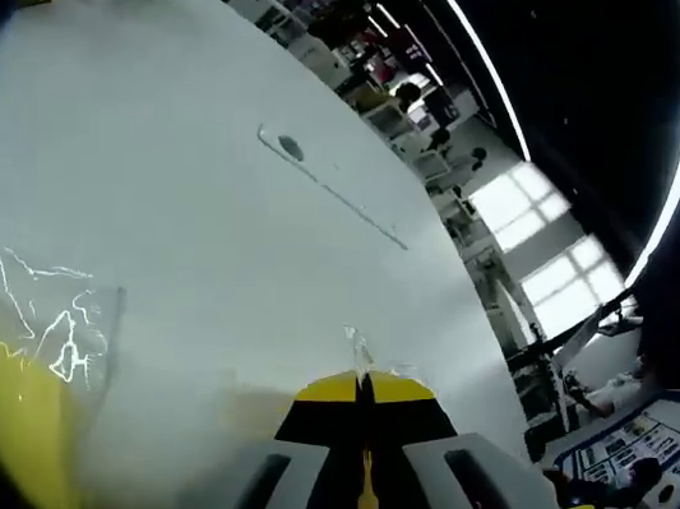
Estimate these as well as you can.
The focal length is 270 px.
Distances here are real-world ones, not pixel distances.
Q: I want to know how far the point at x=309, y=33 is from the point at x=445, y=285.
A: about 2.47 m
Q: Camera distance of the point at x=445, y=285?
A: about 0.51 m
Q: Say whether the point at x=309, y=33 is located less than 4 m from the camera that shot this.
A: yep
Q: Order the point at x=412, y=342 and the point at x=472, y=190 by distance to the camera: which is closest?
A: the point at x=412, y=342
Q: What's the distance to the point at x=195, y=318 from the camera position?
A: about 0.12 m
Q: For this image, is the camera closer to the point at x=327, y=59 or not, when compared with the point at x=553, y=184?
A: yep
